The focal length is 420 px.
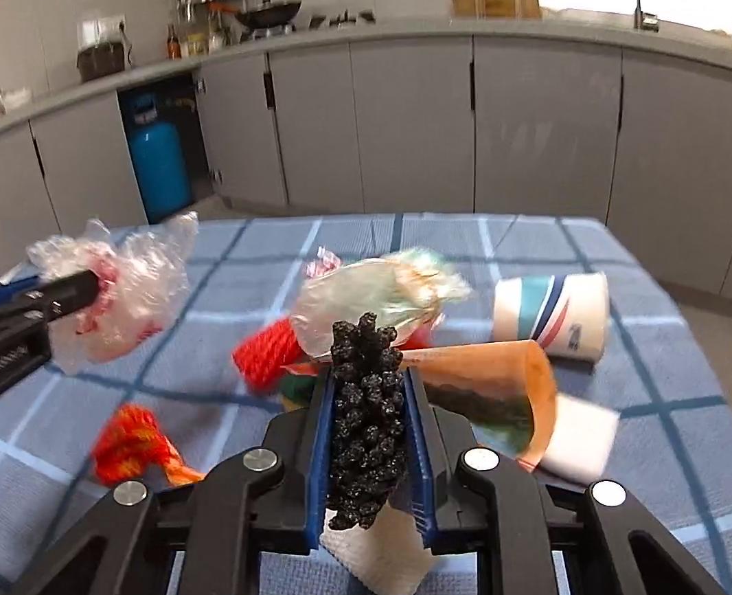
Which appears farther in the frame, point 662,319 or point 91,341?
point 662,319

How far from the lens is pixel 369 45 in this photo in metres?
1.19

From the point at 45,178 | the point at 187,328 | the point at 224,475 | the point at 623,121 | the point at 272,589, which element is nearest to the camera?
the point at 224,475

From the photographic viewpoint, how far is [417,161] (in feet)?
4.38

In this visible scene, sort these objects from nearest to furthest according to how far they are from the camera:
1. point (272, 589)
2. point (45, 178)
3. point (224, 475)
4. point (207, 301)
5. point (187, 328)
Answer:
point (224, 475), point (272, 589), point (187, 328), point (207, 301), point (45, 178)

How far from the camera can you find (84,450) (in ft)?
0.85

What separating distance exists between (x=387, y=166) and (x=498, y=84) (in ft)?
1.61

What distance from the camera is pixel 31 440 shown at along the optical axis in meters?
0.26

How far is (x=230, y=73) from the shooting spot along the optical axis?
5.046ft

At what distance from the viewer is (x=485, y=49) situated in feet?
3.32

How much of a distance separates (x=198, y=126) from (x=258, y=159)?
19.51 inches

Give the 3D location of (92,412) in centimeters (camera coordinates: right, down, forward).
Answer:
(-22.9, 10.0, 29.4)

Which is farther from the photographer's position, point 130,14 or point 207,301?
point 130,14

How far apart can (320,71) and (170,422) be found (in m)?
1.37

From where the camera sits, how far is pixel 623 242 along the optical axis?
3.557 feet

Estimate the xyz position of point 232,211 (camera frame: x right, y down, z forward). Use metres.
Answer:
(-0.663, -0.424, 2.005)

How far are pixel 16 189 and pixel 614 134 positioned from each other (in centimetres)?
192.8

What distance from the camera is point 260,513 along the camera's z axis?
67 millimetres

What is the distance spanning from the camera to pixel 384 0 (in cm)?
156.9

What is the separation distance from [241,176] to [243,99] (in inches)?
14.82

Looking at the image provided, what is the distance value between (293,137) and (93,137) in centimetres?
81.7

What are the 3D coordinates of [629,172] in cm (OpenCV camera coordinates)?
(72.9, -33.5, 97.1)

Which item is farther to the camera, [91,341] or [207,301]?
[207,301]
